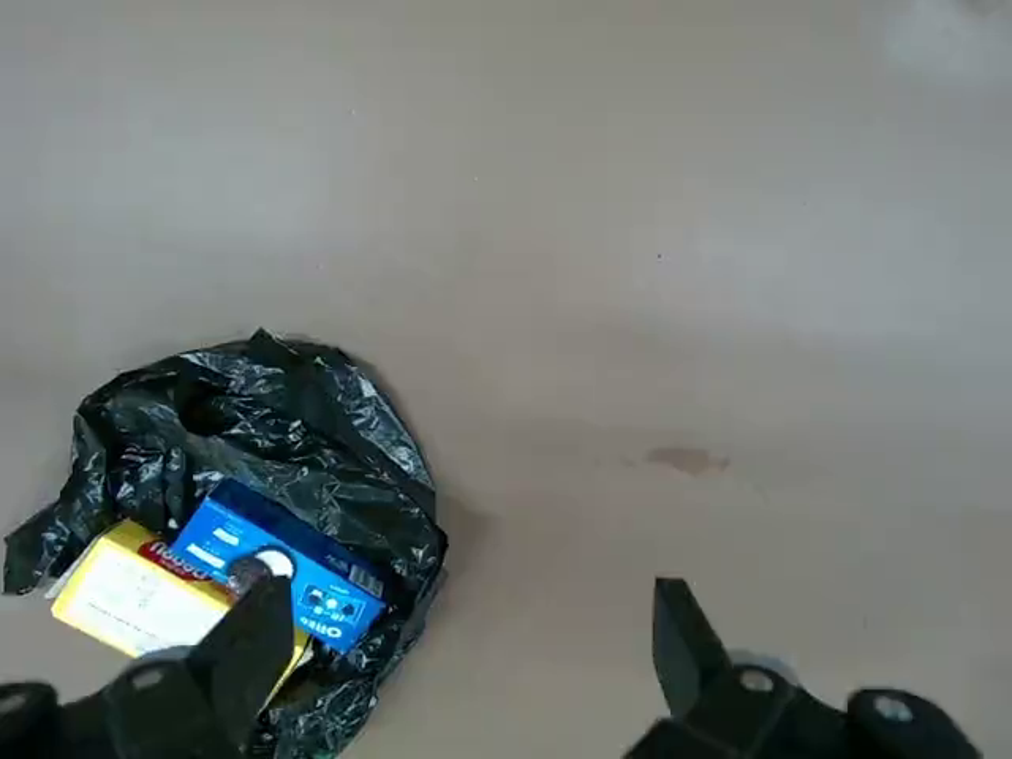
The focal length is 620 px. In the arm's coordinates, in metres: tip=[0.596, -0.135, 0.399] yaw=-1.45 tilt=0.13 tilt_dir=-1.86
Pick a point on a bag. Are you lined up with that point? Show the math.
Bag: pixel (309, 435)
Going straight down, the gripper lands at: (454, 365)
Offset right in the image ≈ -0.111 m
Offset up in the image ≈ -0.041 m
Image right, in the arm's axes = (cos(yaw), sin(yaw)) = (cos(-1.45), sin(-1.45)) = (0.121, -0.993)
Image up, in the arm's axes = (-sin(yaw), cos(yaw)) = (0.993, 0.121)
Move = offset right × image right + offset up × image up = -0.111 × (0.121, -0.993) + (-0.041) × (0.993, 0.121) = (-0.054, 0.105) m
Goal = tip + move = (0.596, -0.135) + (-0.054, 0.105) = (0.542, -0.030) m
Length of the move = √((-0.054)² + 0.105²) = 0.118 m
Lined up (within 0.02 m)? 0.118 ≥ 0.02, so no
